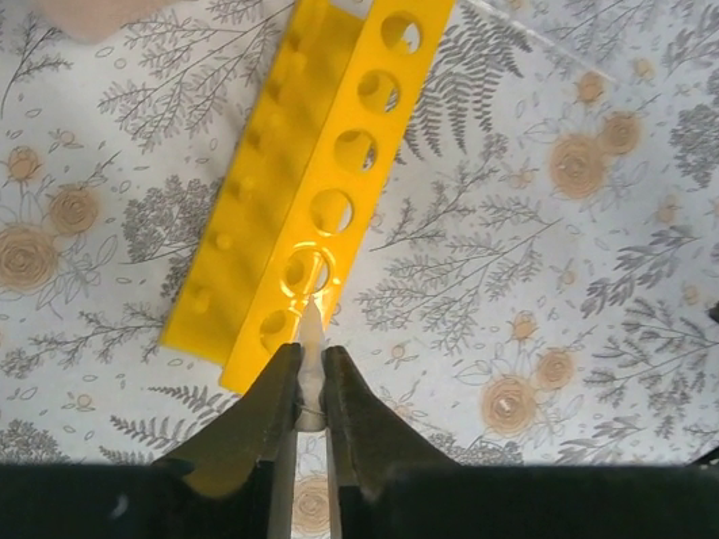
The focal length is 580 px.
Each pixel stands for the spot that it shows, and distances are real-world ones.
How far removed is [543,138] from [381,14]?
0.17 metres

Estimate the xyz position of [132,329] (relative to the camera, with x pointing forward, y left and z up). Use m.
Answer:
(0.347, 0.140, -0.037)

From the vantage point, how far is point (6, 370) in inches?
13.01

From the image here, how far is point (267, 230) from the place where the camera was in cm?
33.9

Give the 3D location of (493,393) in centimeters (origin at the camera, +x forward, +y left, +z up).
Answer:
(40.3, -9.1, -8.5)

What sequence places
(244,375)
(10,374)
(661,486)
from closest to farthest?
(661,486) < (244,375) < (10,374)

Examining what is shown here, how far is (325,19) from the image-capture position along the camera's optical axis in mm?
361

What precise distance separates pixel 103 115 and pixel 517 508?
1.206 feet

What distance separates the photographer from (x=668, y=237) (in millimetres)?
434

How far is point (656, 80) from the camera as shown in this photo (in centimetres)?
43.1

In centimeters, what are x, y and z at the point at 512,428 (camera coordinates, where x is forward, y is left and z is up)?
(40.6, -10.5, -11.0)

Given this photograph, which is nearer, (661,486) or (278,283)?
(661,486)

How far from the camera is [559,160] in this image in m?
0.41

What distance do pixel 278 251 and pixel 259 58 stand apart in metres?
0.15

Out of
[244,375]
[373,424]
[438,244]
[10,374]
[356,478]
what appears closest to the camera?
[356,478]

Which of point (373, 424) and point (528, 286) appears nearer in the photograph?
point (373, 424)

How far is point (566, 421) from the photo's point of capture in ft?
1.36

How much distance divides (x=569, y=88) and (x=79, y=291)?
0.35 metres

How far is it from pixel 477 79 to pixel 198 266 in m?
0.22

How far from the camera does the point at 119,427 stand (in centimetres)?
34.6

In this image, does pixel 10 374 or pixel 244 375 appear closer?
pixel 244 375

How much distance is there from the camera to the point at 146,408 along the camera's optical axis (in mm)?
349

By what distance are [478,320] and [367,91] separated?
0.590 ft
